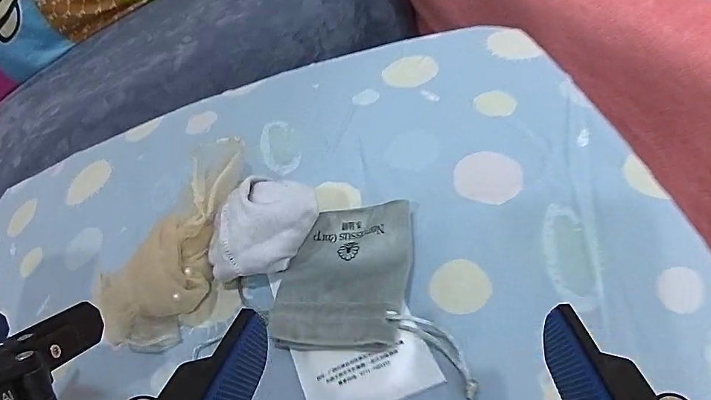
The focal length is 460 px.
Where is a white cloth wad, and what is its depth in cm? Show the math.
Position in the image: (262, 235)
Edge pixels: (251, 276), (277, 179)
Apparent size = √((277 − 251)² + (276 − 179)²) = 100 px
Actual size ≈ 5.8 cm
Depth = focal length × actual size ÷ apparent size = 460 × 5.8 ÷ 100 = 26.7 cm
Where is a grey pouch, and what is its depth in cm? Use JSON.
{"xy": [348, 276], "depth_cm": 25.6}
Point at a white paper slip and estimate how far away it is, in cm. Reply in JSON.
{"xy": [374, 381], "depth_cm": 22.0}
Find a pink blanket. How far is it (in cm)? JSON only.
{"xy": [664, 12], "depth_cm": 33.7}
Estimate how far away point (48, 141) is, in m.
0.47
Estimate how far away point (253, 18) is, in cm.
60.5
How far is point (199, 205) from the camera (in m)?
0.25
